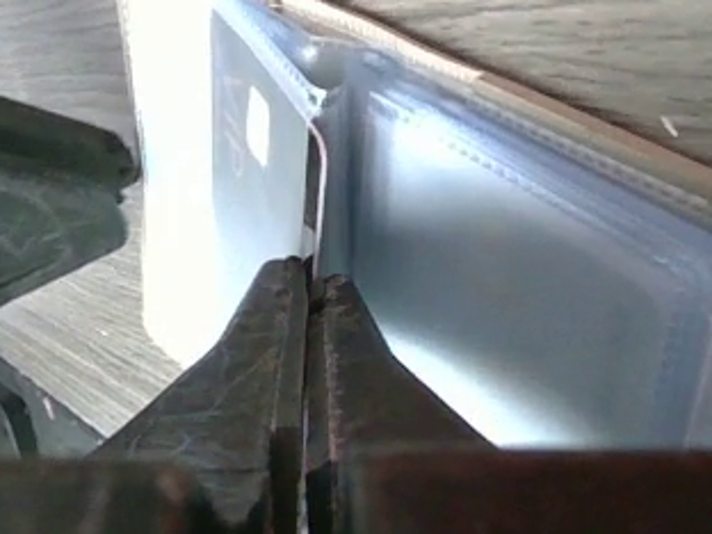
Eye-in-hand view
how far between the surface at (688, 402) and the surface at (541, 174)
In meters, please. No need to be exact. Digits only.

0.03

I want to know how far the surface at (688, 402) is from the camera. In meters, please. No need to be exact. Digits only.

0.12

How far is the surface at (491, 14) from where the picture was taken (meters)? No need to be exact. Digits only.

0.12

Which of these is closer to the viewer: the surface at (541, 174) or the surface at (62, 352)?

surface at (541, 174)

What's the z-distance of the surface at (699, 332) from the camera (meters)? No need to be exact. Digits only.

0.11

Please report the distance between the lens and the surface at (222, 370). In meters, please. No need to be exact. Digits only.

0.10

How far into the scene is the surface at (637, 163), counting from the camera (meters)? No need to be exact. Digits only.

0.11

